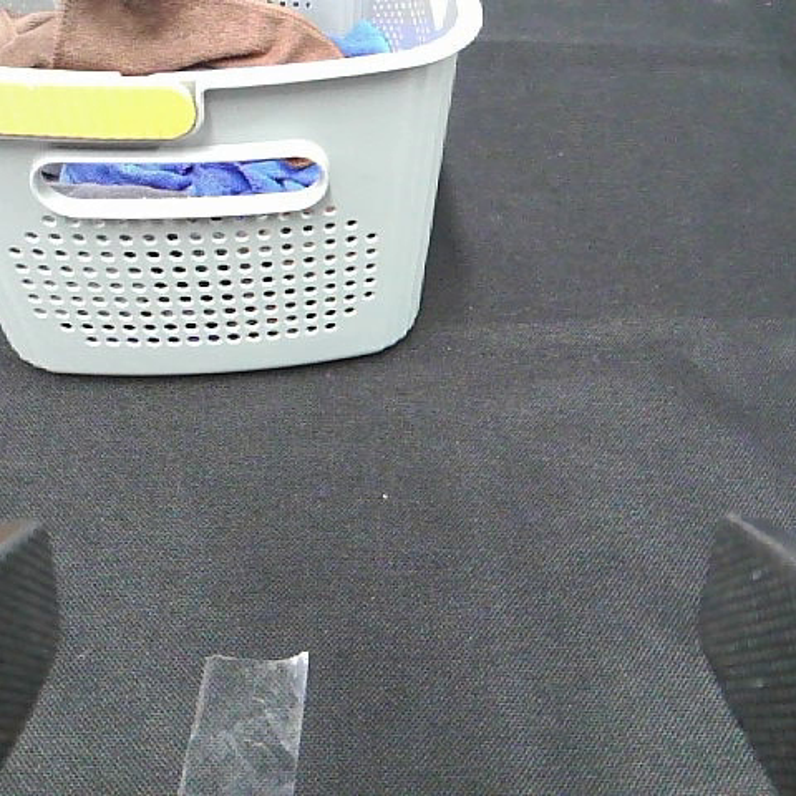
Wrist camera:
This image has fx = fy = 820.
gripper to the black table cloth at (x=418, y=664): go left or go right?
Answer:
right
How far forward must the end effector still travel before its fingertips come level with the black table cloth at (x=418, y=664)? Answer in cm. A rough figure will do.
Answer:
19
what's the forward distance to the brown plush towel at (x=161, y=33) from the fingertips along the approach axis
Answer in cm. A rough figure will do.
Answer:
42
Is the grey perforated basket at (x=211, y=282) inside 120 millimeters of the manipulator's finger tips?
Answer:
No.
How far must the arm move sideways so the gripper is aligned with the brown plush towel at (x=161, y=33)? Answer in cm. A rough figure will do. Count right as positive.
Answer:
-12
